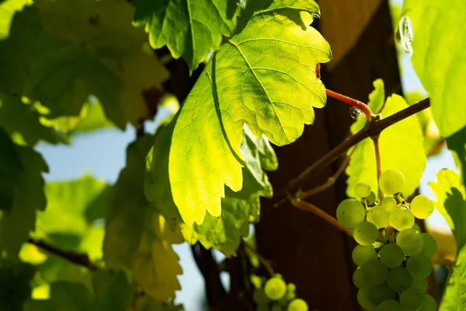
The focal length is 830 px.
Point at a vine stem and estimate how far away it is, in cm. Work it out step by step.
Pixel: (348, 145)
Opposite edges: (272, 199), (427, 98)
Size in pixels = √((427 - 272)² + (199 - 98)²) = 185 px
Physical size ≈ 9.1 cm
Distance = focal length × physical size / size in pixels = 830 × 9.1 / 185 = 40.8 cm
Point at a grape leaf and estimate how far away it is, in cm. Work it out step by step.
Pixel: (140, 229)
Opposite edges: (128, 147), (154, 298)
Size in pixels = √((154 - 128)² + (298 - 147)²) = 153 px
Physical size ≈ 9.3 cm
Distance = focal length × physical size / size in pixels = 830 × 9.3 / 153 = 50.5 cm
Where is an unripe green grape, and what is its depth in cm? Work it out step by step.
Pixel: (350, 212)
Opposite edges: (336, 218), (363, 207)
Size in pixels = √((363 - 336)² + (218 - 207)²) = 29 px
Physical size ≈ 1.4 cm
Distance = focal length × physical size / size in pixels = 830 × 1.4 / 29 = 40.1 cm
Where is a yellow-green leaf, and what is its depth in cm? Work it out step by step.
Pixel: (391, 148)
Opposite edges: (374, 191), (404, 99)
Size in pixels = √((404 - 374)² + (191 - 99)²) = 97 px
Physical size ≈ 5.2 cm
Distance = focal length × physical size / size in pixels = 830 × 5.2 / 97 = 44.5 cm
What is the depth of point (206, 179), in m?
0.404
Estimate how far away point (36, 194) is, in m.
0.545
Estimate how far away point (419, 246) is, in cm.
38.2
